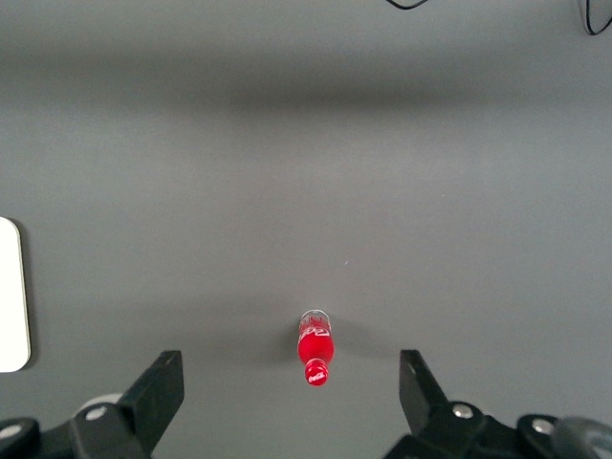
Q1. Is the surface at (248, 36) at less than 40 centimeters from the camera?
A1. no

